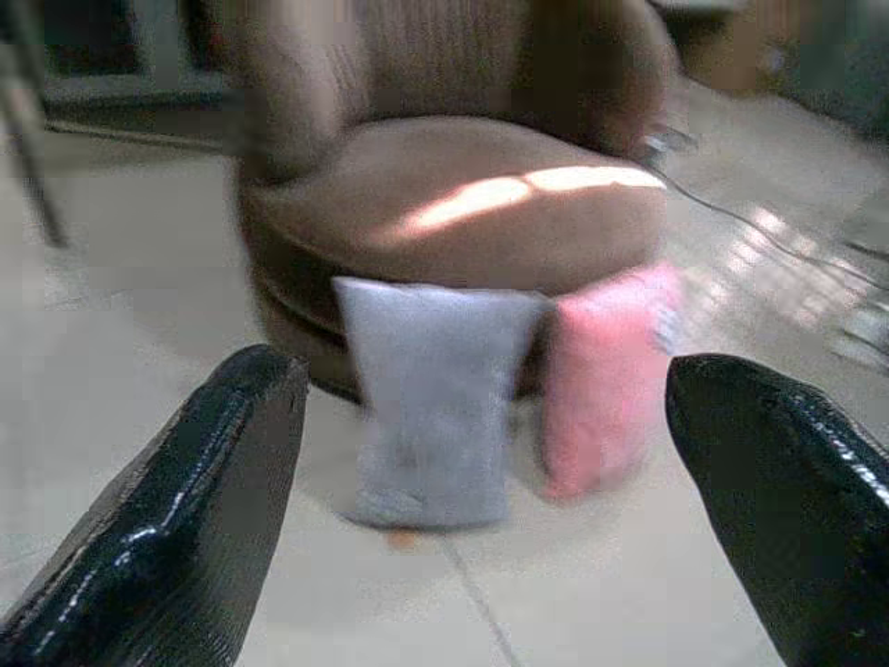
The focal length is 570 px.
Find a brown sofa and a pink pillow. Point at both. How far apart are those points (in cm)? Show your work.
Brown sofa: pixel (459, 209), depth ≈ 83.3 cm
Pink pillow: pixel (606, 375), depth ≈ 83.4 cm
Difference across the image ≈ 32.8 cm
Depth difference = 83.4 − 83.3 = 0.1 cm
Total distance = √(difference across the image² + depth difference²) = √(32.8² + 0.1²) = 32.8 cm
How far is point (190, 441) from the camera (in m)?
0.067
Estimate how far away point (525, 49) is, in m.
1.095
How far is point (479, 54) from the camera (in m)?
1.068
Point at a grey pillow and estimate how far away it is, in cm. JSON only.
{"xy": [429, 395], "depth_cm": 72.6}
